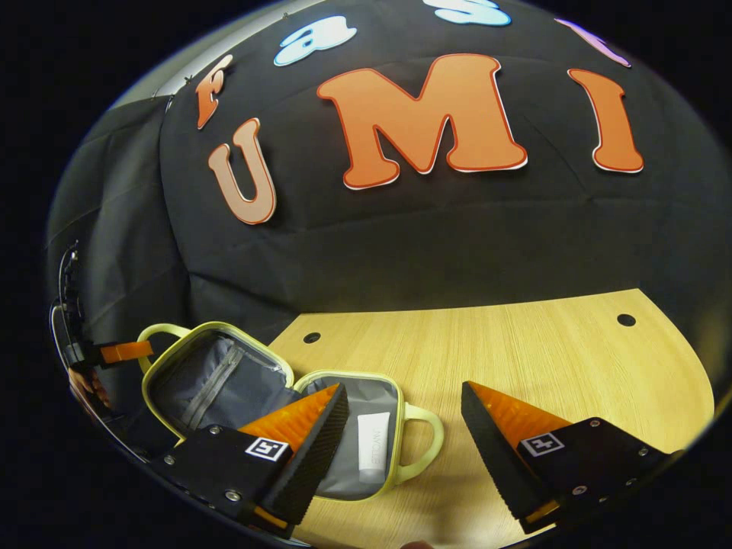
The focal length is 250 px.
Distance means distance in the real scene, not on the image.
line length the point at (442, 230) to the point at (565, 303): 406 millimetres
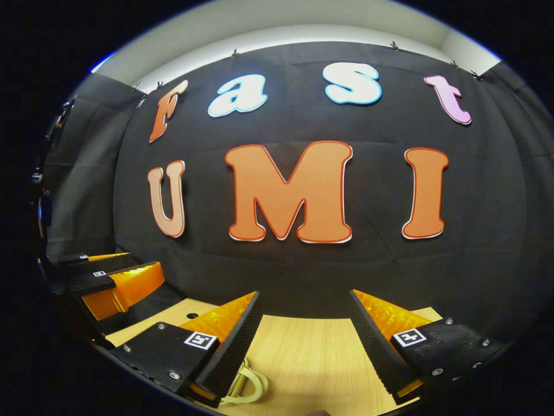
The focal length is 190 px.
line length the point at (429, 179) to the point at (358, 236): 297 millimetres
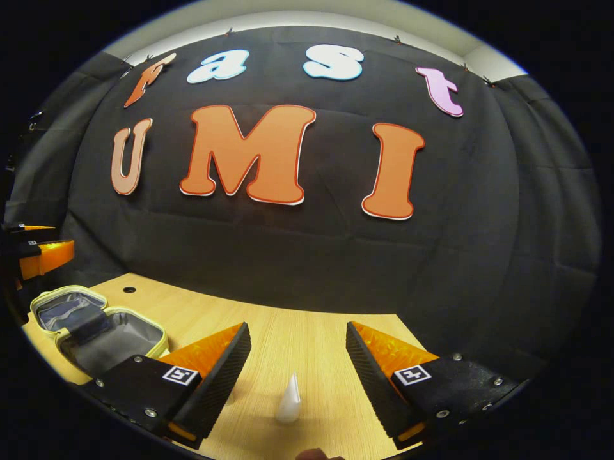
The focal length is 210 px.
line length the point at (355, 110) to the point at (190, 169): 512 millimetres
